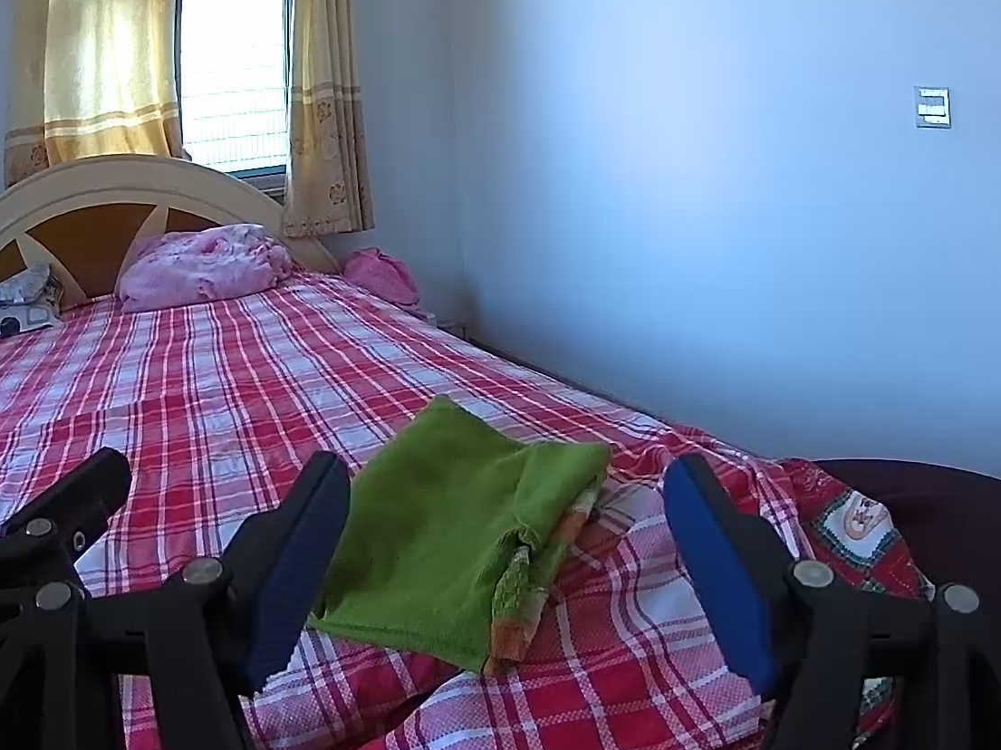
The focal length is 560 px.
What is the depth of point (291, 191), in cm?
201.1
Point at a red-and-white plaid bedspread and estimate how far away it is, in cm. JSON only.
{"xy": [385, 748], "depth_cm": 25.8}
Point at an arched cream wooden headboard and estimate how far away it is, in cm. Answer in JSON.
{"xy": [78, 216], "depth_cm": 159.0}
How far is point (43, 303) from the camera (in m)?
1.395
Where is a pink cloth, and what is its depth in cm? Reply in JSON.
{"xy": [370, 270], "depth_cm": 205.5}
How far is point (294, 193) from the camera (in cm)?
201.2
